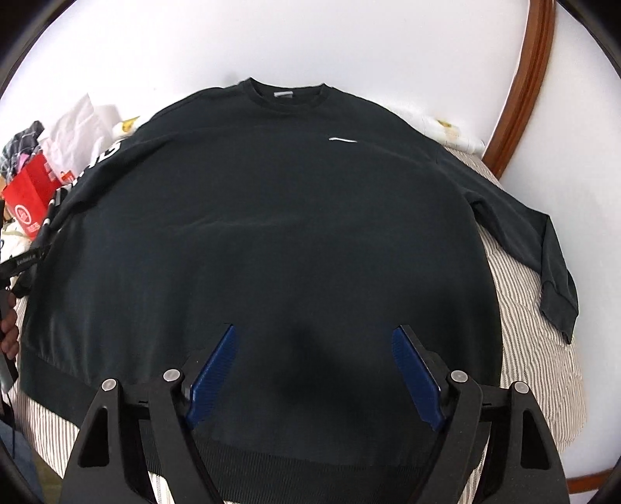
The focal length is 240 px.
Work out how far the spot at pixel x=181, y=85 is from the camera's viewpoint. Measure in centimetres. Tell me briefly. The spot at pixel x=181, y=85 sits about 36.1 centimeters away.
Work out how far the black sweatshirt located at x=272, y=213 is from the camera's viewpoint. Measure in centimetres. Tell me briefly. The black sweatshirt located at x=272, y=213 sits about 23.5 centimeters away.
Work out how far the spot at pixel x=252, y=370 is from the camera's viewpoint. Measure in centimetres. Tell me briefly. The spot at pixel x=252, y=370 sits about 14.9 centimeters away.
Work out how far the spot at pixel x=391, y=316 is from the camera's viewpoint. Measure in centimetres. Tell me briefly. The spot at pixel x=391, y=316 sits about 18.0 centimeters away.
Work out how far the spot at pixel x=373, y=121 is from the camera's viewpoint. Measure in centimetres. Tell me briefly. The spot at pixel x=373, y=121 sits about 38.6 centimeters away.
Work out how far the spot at pixel x=299, y=332 is from the camera's viewpoint. Measure in centimetres. Tell me briefly. The spot at pixel x=299, y=332 sits about 16.8 centimeters away.
